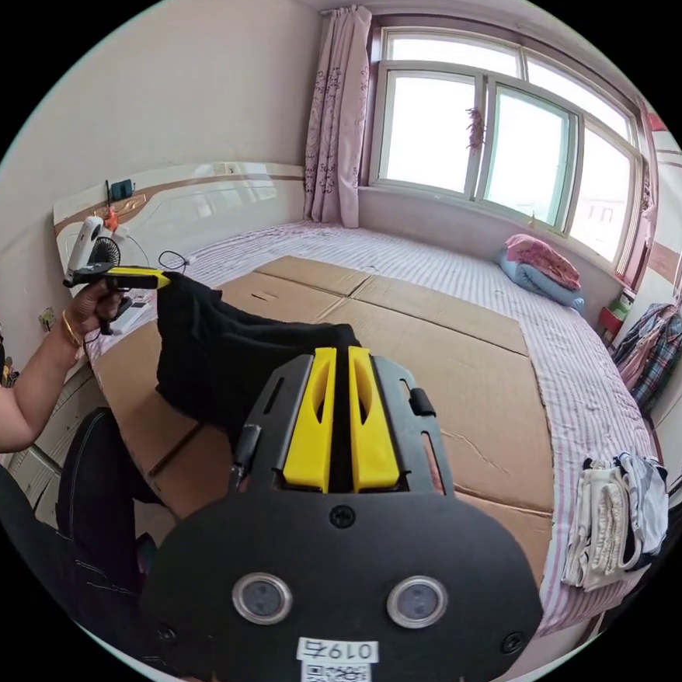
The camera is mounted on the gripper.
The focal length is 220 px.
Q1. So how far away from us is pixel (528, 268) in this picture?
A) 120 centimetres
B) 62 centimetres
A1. A) 120 centimetres

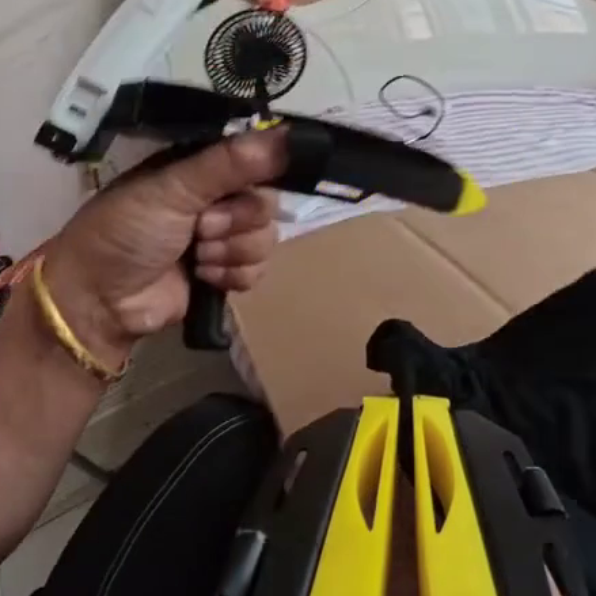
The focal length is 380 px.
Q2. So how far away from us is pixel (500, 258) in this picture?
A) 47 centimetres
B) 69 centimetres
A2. A) 47 centimetres

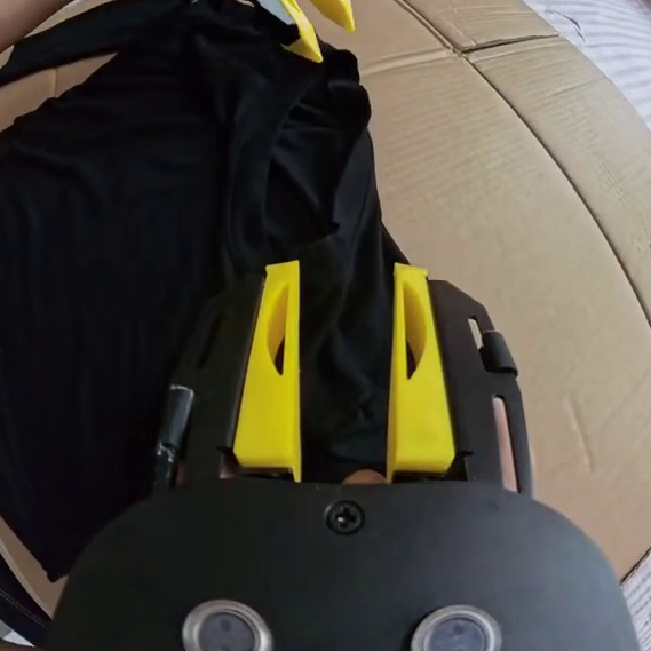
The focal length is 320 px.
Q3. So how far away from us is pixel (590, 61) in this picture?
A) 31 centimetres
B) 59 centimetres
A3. A) 31 centimetres

